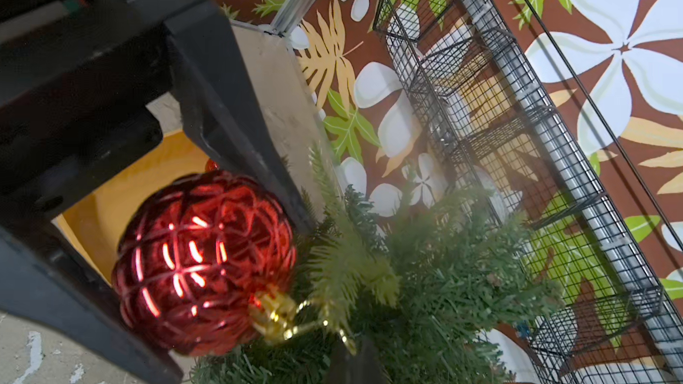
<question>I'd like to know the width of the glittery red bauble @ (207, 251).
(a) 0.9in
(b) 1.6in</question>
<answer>b</answer>
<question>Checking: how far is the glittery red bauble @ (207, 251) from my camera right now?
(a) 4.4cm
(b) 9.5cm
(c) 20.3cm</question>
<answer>b</answer>
